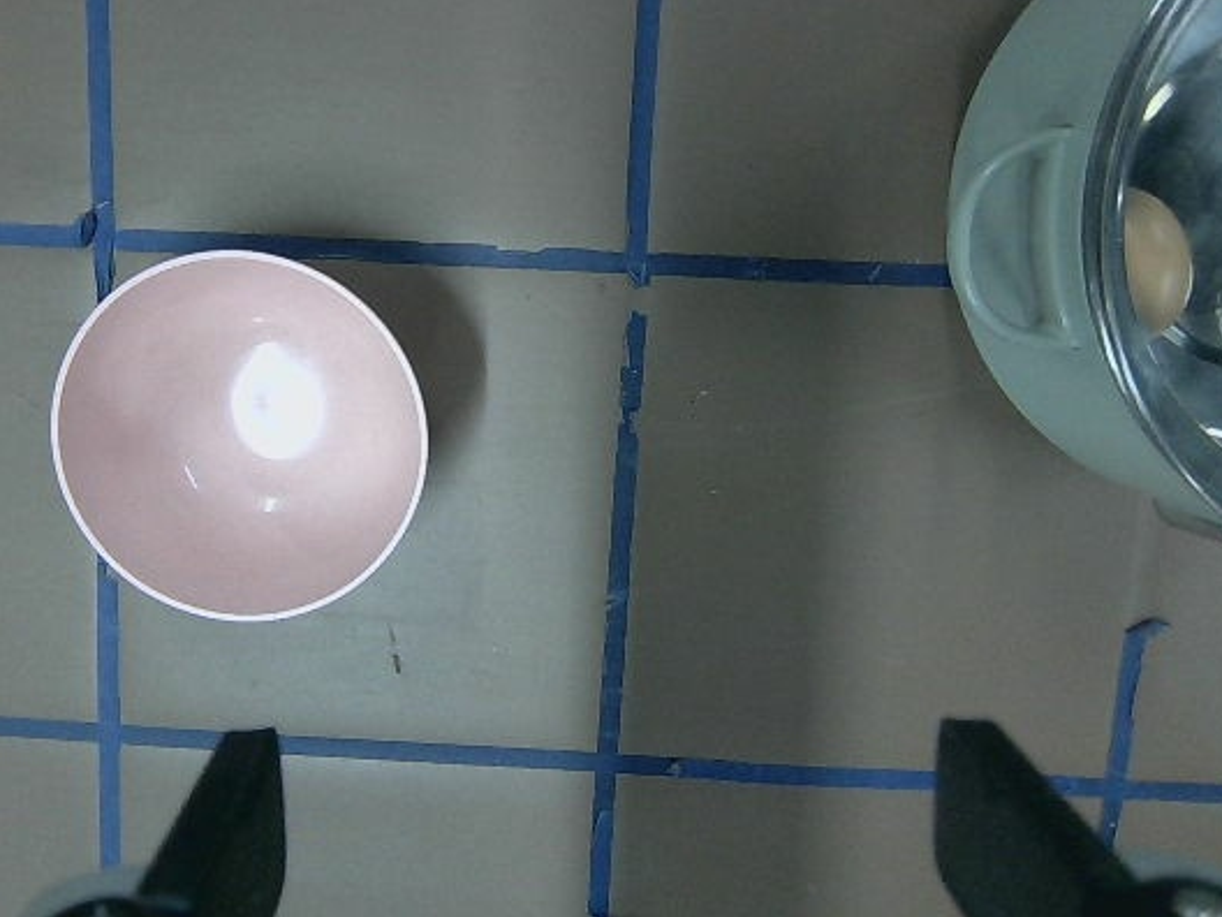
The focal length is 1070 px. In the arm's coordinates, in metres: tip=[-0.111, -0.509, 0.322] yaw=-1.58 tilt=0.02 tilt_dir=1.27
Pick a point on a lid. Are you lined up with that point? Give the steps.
Lid: at (1167, 248)
Spot straight below the gripper: (568, 417)
Offset right in the picture ≈ 0.219 m
Offset up in the picture ≈ 0.072 m
Picture right, in the arm's axes = (cos(yaw), sin(yaw)) = (cos(-1.58), sin(-1.58)) = (-0.009, -1.000)
Picture up, in the arm's axes = (-sin(yaw), cos(yaw)) = (1.000, -0.009)
Move = offset right × picture right + offset up × picture up = 0.219 × (-0.009, -1.000) + 0.072 × (1.000, -0.009) = (0.070, -0.220) m
Target = tip + move = (-0.111, -0.509) + (0.070, -0.220) = (-0.041, -0.729) m
Length of the move = √(0.070² + (-0.220)²) = 0.231 m
Lined up (within 0.02 m)? 0.231 ≥ 0.02, so no
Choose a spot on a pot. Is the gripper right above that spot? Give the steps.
Pot: at (1100, 195)
Spot straight below the gripper: (568, 417)
Offset right in the picture ≈ 0.166 m
Offset up in the picture ≈ 0.090 m
Picture right, in the arm's axes = (cos(yaw), sin(yaw)) = (cos(-1.58), sin(-1.58)) = (-0.009, -1.000)
Picture up, in the arm's axes = (-sin(yaw), cos(yaw)) = (1.000, -0.009)
Move = offset right × picture right + offset up × picture up = 0.166 × (-0.009, -1.000) + 0.090 × (1.000, -0.009) = (0.089, -0.167) m
Target = tip + move = (-0.111, -0.509) + (0.089, -0.167) = (-0.022, -0.676) m
Length of the move = √(0.089² + (-0.167)²) = 0.189 m
Lined up (within 0.02 m)? 0.189 ≥ 0.02, so no
